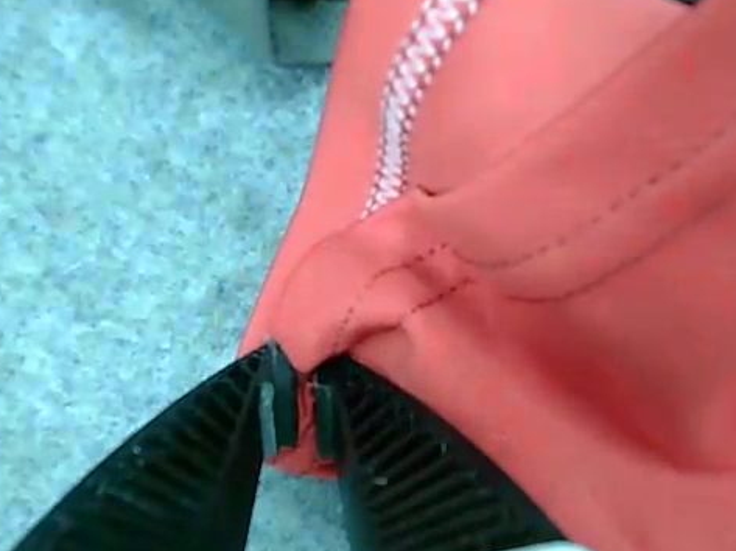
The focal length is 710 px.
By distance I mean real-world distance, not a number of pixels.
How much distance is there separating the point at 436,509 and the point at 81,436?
0.067m

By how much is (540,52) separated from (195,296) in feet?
0.215

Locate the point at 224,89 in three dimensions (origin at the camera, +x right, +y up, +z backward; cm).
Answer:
(-2.3, 2.9, -11.0)

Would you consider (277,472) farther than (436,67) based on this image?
Yes

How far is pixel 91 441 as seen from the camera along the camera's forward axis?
0.120 metres

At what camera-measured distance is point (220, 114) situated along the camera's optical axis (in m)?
0.111

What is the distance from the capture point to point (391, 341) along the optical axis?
0.389 feet

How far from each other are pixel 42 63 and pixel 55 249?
0.029 metres

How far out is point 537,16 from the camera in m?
0.097

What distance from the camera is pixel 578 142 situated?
3.67 inches

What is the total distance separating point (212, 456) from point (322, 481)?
40 mm

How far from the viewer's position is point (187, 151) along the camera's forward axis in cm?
11.1

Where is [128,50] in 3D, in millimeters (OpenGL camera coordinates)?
(-37, 35, -107)

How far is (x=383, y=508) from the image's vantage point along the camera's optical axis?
0.086 metres

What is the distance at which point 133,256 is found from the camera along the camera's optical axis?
114 millimetres
